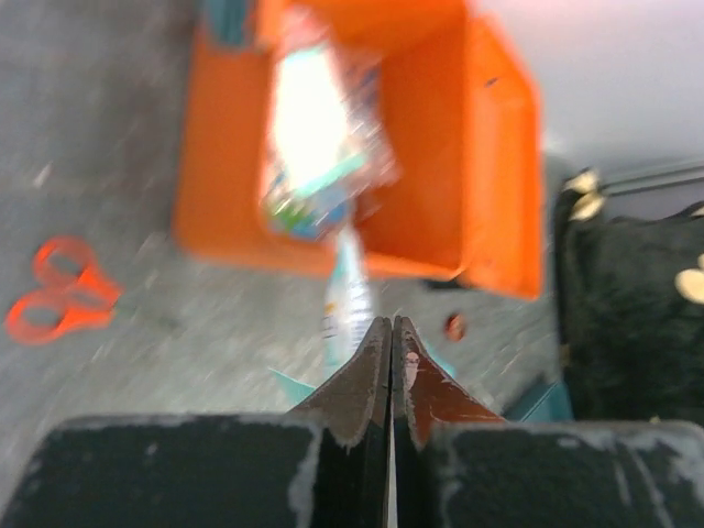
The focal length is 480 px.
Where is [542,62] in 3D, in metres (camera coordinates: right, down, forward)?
(0.192, -0.204, 0.461)

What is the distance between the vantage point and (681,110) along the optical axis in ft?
1.779

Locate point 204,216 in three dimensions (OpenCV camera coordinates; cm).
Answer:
(-8.3, -2.7, 27.7)

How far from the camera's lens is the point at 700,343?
0.522 metres

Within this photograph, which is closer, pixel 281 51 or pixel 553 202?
pixel 281 51

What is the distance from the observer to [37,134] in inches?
10.88

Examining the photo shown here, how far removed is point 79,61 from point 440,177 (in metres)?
0.234

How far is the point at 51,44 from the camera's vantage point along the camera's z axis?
11.16 inches

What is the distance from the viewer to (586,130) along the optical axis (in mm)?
614

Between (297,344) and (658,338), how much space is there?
44.8cm

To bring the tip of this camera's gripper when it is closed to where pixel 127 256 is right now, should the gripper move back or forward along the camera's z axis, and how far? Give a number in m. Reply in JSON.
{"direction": "forward", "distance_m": 0.151}

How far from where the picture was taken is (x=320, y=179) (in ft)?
1.107

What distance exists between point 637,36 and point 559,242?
296mm

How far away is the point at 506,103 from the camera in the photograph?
45.6cm

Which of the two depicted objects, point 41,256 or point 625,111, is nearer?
point 41,256

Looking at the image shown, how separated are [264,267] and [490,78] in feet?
0.852

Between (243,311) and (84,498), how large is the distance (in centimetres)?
31.9

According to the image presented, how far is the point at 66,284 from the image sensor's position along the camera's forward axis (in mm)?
279

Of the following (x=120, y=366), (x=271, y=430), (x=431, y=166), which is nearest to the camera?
(x=271, y=430)

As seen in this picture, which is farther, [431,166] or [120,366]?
[431,166]

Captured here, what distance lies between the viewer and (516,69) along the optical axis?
430mm

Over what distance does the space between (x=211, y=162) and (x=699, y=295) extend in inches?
22.40

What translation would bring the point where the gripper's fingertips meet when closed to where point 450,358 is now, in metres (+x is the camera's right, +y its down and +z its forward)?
(0.090, 0.078, 0.337)

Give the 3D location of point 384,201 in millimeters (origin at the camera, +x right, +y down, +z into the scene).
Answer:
(27, -49, 378)

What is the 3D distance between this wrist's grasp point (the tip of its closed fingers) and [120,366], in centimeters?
21.1

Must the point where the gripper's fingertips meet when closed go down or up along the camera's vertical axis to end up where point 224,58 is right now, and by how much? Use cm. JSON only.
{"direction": "up", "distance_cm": 13.4}

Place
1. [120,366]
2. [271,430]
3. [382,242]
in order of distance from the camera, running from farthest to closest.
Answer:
1. [382,242]
2. [120,366]
3. [271,430]
